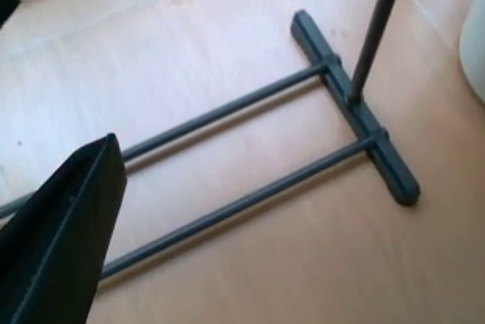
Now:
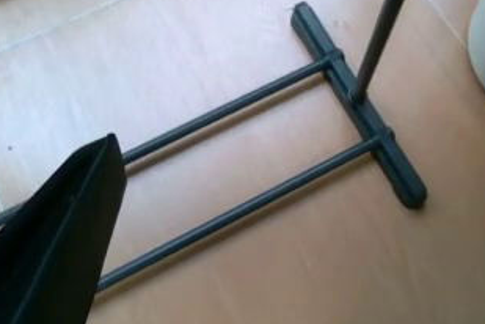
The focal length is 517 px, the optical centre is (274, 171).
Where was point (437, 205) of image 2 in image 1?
[430, 202]
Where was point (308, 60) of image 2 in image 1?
[306, 65]
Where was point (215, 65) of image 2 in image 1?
[218, 69]
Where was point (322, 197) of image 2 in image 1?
[319, 194]
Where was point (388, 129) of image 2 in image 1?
[382, 130]
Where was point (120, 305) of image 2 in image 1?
[121, 294]
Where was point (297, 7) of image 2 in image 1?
[297, 14]
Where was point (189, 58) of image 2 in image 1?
[193, 62]
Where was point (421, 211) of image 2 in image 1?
[415, 208]
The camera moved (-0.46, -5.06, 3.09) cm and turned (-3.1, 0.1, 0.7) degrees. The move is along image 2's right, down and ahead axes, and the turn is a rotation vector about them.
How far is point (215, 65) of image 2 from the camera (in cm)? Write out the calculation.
In image 1: (218, 69)
Lens distortion: small
With the camera's turn undone = (218, 69) rotated by (3.1, -0.1, -0.7) degrees = (215, 40)
Shift in y = 40 - 65 = -25 px
Pixels from centre = 40 - 171 = -131 px
Depth = (focal length * move down - pixels from centre * move ahead) / shift = (517 * (-5.06) - (-131) * 3.09) / (-25) = (-2616.02 - (-404.79)) / (-25) = -2211.23 / (-25) = 88.4 cm
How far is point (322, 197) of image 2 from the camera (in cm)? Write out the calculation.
In image 1: (319, 194)
Lens distortion: small
With the camera's turn undone = (319, 194) rotated by (3.1, -0.1, -0.7) degrees = (318, 165)
Shift in y = 165 - 197 = -32 px
Pixels from centre = 165 - 171 = -6 px
Depth = (focal length * move down - pixels from centre * move ahead) / shift = (517 * (-5.06) - (-6) * 3.09) / (-32) = (-2616.02 - (-18.54)) / (-32) = -2597.48 / (-32) = 81.2 cm
